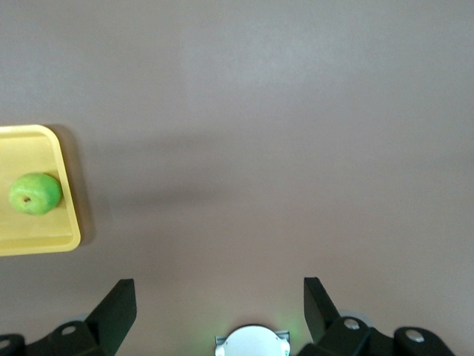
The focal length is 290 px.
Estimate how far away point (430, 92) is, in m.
0.567
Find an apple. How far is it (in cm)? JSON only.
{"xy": [35, 194], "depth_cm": 52.1}
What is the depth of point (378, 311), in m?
0.716
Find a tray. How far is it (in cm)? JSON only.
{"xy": [66, 227], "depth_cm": 61.2}
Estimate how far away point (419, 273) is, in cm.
68.7
